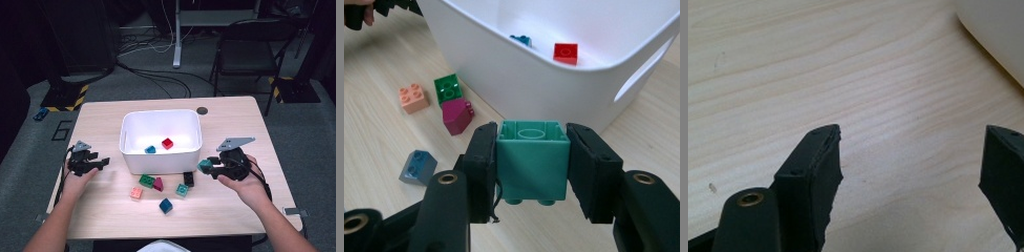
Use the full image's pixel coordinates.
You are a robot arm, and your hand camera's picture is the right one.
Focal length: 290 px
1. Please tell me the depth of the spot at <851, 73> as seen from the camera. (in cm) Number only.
17.5
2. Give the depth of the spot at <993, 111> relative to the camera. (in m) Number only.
0.158
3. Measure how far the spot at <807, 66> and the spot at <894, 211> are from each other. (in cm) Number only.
10.1
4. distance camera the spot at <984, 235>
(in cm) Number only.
12.2
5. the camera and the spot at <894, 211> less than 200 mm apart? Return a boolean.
true
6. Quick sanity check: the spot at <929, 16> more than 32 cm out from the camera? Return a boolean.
false
